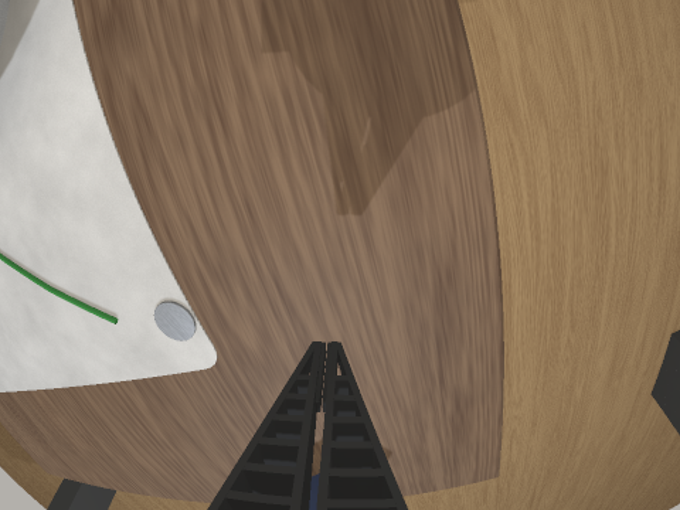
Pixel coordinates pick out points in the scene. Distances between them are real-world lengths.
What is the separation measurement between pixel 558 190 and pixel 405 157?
97.4 centimetres

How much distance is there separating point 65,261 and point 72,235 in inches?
0.81

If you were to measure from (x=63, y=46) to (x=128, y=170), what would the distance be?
7.8 centimetres

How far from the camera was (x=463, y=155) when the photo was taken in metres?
0.141

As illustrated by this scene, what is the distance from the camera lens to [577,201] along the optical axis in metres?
0.908

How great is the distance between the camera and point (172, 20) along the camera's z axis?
12.2cm

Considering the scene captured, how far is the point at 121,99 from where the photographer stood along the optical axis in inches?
5.39

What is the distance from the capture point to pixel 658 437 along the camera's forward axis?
1439 mm

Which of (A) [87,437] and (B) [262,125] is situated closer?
(B) [262,125]

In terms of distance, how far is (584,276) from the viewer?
1010 millimetres

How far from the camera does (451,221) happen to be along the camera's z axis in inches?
6.06

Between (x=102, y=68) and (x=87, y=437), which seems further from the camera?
(x=87, y=437)

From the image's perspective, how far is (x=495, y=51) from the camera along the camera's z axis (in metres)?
0.761

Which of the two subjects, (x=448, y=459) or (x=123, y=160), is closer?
(x=123, y=160)

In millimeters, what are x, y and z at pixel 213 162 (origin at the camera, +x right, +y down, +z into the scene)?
(-55, -40, 148)

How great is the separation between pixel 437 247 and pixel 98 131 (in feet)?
0.560

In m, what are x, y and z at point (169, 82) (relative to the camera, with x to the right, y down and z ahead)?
(-0.074, -0.074, 0.134)

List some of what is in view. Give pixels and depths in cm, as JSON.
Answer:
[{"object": "coin", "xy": [174, 320], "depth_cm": 18.2}]
